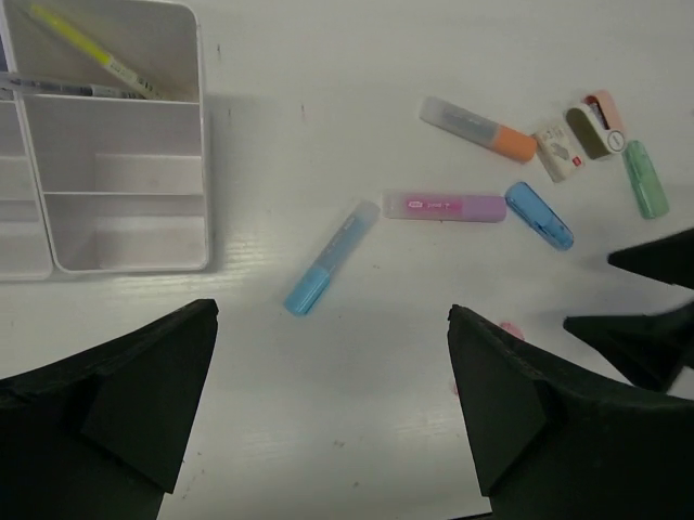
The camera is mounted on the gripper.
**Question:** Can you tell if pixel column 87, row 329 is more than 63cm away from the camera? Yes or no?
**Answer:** no

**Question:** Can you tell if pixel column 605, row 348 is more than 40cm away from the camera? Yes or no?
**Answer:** no

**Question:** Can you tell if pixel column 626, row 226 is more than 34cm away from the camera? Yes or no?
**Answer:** yes

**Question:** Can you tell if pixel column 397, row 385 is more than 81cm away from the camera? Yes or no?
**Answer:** no

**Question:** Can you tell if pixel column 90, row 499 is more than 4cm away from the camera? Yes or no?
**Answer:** yes

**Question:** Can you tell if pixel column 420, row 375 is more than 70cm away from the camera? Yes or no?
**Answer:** no

